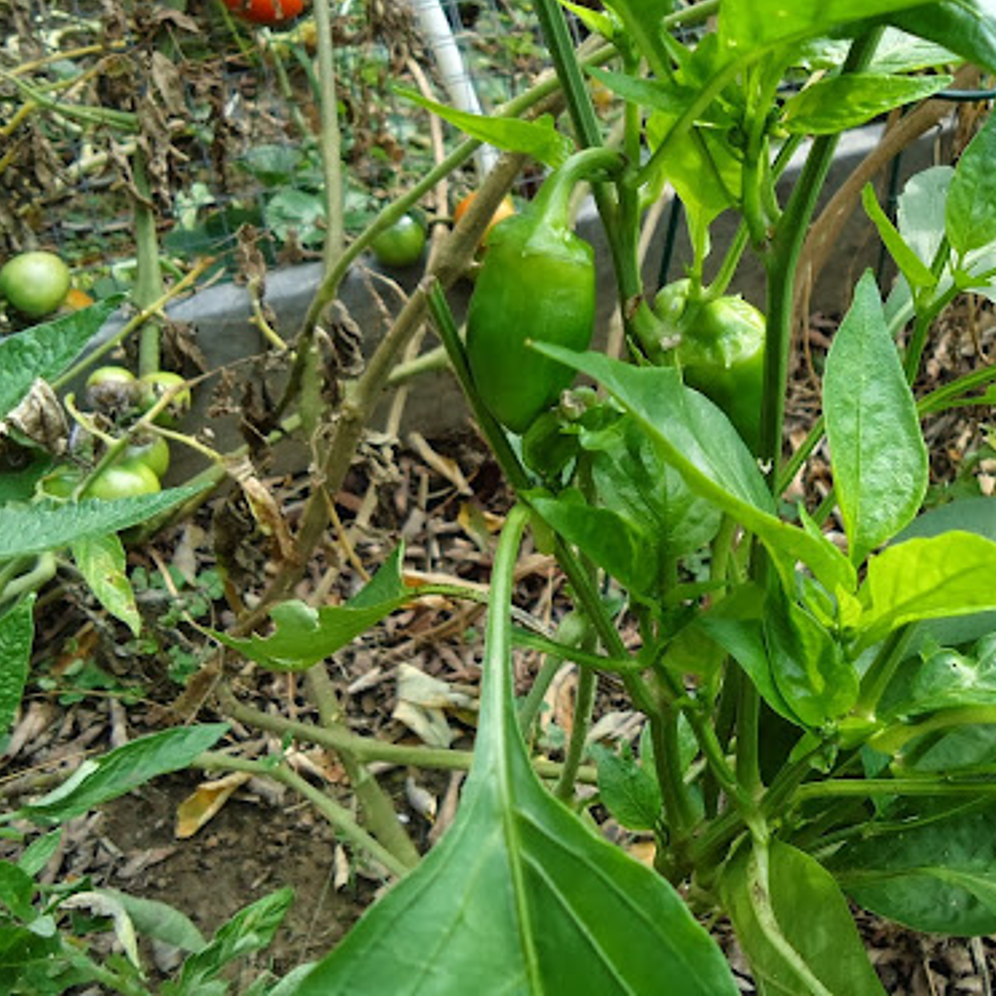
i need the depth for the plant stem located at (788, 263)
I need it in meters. 0.530
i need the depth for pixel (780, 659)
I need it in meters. 0.540
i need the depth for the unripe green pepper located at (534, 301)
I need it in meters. 0.491
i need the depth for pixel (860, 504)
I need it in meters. 0.521
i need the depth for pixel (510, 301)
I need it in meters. 0.492
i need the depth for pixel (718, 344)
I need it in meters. 0.554
